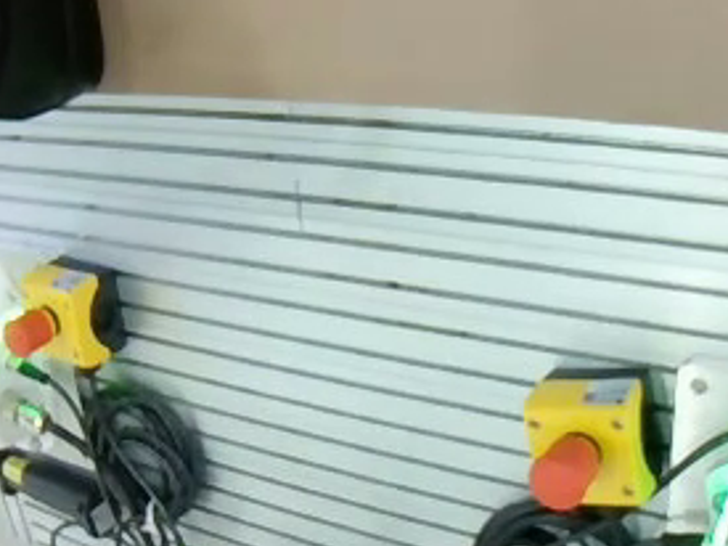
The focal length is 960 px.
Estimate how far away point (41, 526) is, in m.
1.036
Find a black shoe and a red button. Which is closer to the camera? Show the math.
Black shoe: pixel (19, 19), depth: about 46.3 cm
Red button: pixel (562, 478), depth: about 57.0 cm
Compare the depths: 46.3 < 57.0
Answer: black shoe
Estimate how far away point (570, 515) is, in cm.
68.2
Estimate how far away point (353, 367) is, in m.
0.744
